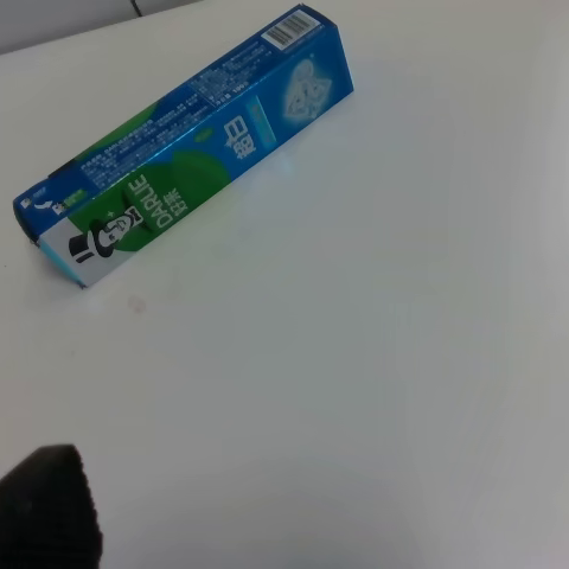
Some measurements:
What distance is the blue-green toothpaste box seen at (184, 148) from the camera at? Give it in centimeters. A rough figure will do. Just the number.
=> 47
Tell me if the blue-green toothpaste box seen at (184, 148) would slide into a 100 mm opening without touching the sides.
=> yes
